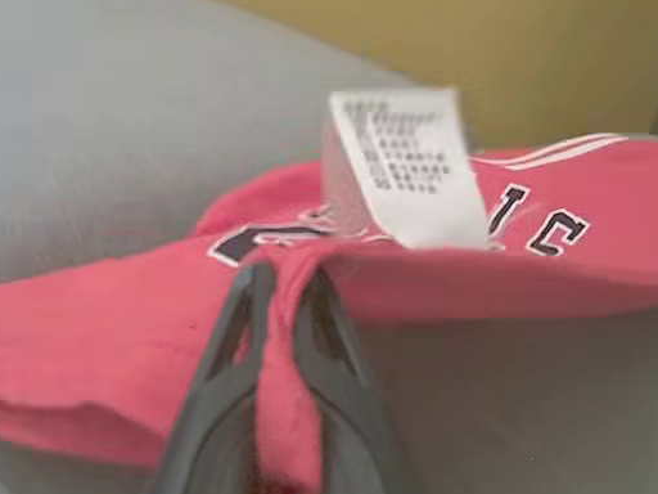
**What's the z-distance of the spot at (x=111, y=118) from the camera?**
Around 45.8 centimetres.

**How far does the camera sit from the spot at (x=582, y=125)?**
That's 71.0 centimetres.

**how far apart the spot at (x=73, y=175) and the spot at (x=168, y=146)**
Straight line: 7.6 centimetres.

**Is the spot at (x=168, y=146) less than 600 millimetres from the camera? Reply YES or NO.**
YES

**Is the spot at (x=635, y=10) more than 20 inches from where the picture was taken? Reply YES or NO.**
YES

